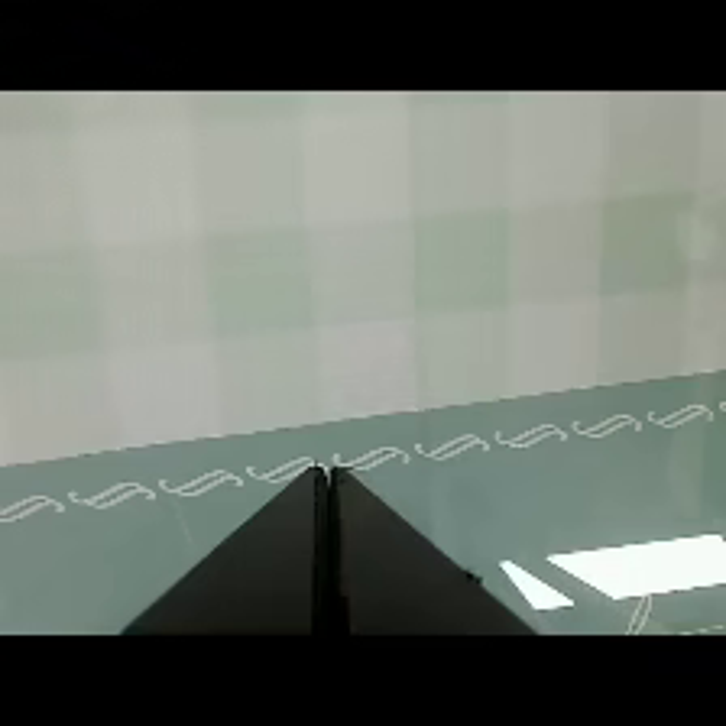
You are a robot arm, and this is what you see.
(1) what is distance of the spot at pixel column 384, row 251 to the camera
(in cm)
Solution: Around 29.6 cm.
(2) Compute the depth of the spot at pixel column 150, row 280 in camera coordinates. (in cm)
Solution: Around 28.3 cm.
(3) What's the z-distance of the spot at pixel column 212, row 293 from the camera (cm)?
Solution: Around 28.9 cm.
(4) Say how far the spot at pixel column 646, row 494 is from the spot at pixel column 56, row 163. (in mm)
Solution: Around 280 mm.
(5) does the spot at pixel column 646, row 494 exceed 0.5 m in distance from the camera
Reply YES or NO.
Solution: NO.
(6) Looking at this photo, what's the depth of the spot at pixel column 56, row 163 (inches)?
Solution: Around 10.5 in.
